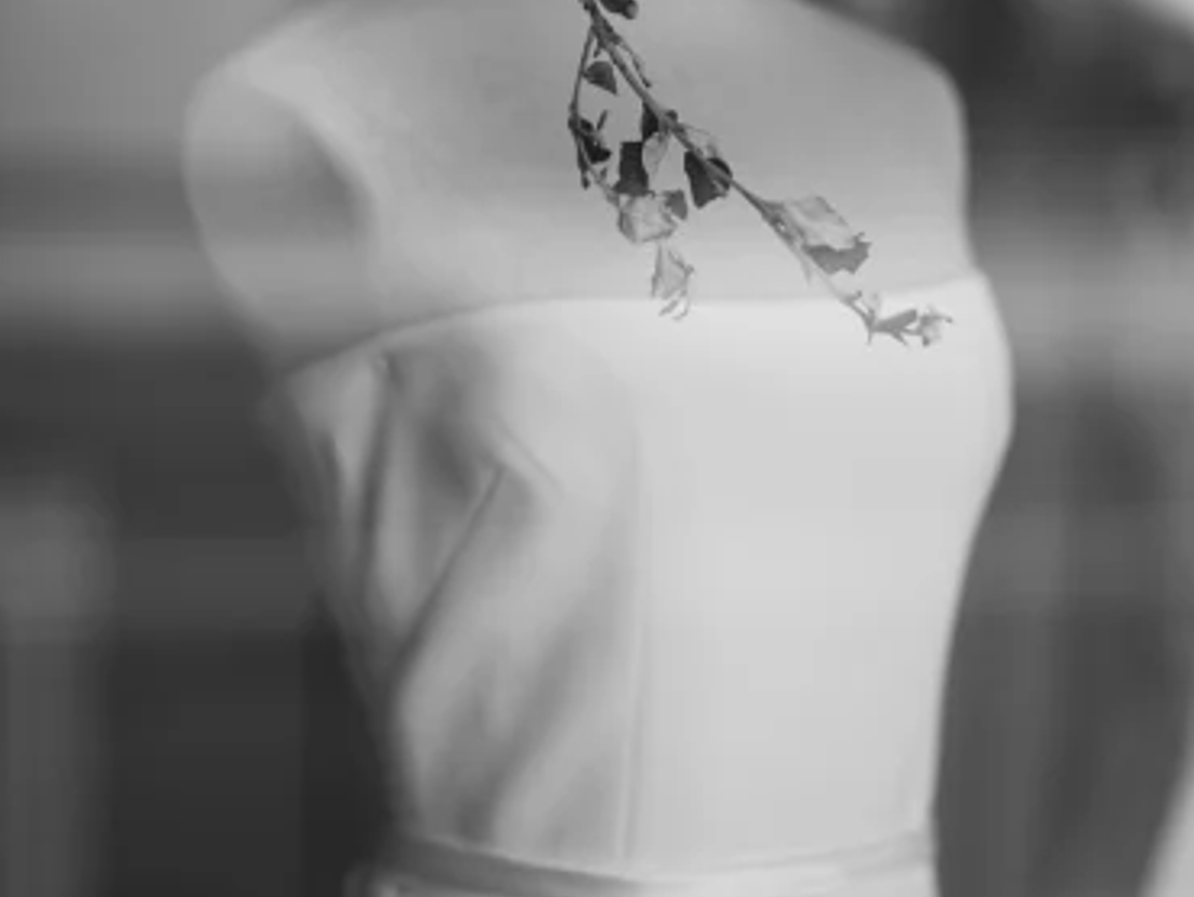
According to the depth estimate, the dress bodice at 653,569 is 1.65m from the camera.
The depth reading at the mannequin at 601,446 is 1.63m.
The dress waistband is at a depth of 1.66m.
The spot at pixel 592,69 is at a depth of 1.60m.
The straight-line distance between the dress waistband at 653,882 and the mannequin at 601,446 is 0.20m.
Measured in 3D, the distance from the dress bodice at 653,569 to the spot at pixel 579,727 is 0.08m.
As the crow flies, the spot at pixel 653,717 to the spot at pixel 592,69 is 0.29m.
